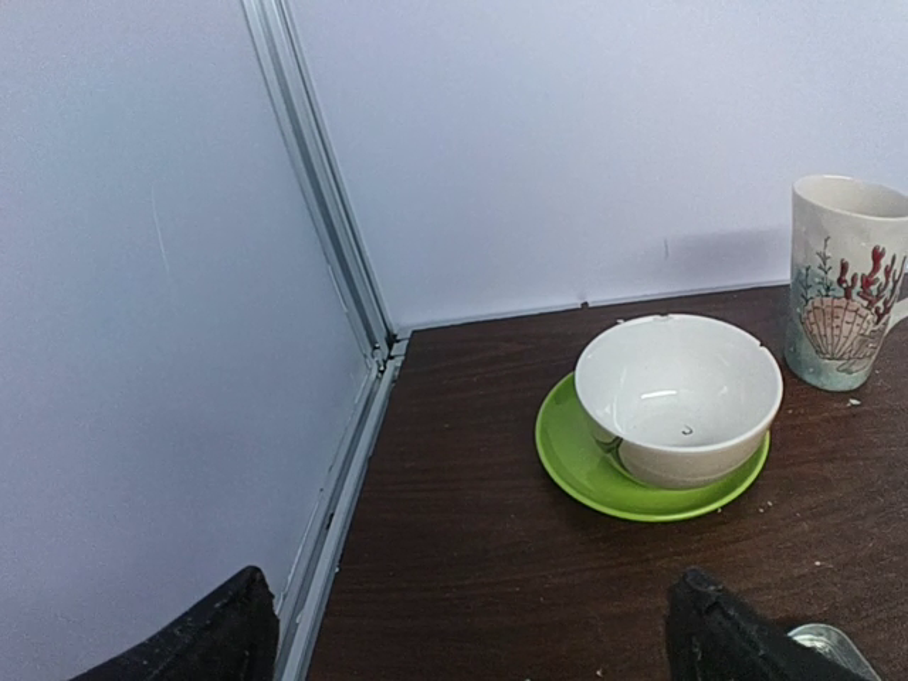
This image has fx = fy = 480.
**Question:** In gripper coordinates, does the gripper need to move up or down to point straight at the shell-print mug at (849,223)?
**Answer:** In gripper coordinates, pointing straight at the shell-print mug at (849,223) requires the gripper to move up.

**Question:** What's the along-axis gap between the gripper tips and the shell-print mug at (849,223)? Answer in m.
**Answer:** Looks like 0.164 m.

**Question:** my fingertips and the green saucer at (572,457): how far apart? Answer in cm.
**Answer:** About 20.5 cm straight-line.

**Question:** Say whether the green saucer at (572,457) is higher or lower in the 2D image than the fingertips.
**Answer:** The green saucer at (572,457) is higher in the 2D image.

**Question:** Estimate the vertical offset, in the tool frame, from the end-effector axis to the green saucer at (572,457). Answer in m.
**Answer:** The up/down offset of the green saucer at (572,457) from the tool axis, in the gripper frame, is 0.090 m down.

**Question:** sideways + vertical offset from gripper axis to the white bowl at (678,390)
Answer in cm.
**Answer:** The in-plane displacement from the gripper axis to the white bowl at (678,390) amounts to 13.6 cm to the right and 5.5 cm down.

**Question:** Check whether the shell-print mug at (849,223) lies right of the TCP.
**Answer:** yes

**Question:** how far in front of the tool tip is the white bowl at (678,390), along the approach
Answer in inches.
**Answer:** Approximately 7.6 in.

